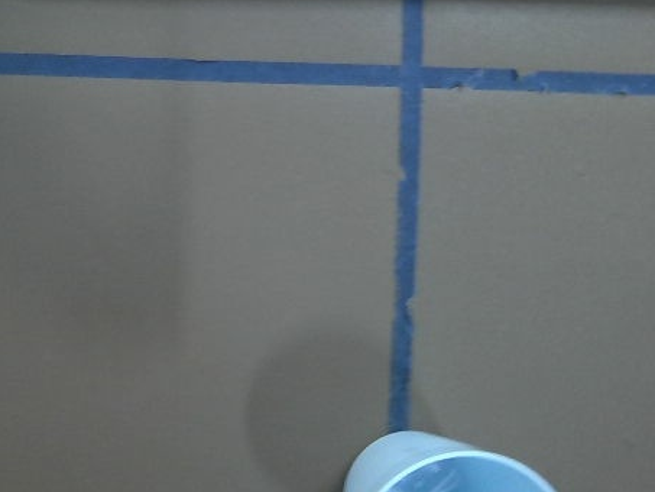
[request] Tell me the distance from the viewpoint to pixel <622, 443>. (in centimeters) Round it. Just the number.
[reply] 30
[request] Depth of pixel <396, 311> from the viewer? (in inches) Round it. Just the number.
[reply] 12
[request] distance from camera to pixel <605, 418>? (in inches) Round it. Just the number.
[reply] 12
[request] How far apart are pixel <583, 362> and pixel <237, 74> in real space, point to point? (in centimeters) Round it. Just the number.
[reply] 20
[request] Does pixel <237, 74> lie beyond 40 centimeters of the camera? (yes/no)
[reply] no
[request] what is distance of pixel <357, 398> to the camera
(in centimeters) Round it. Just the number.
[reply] 29
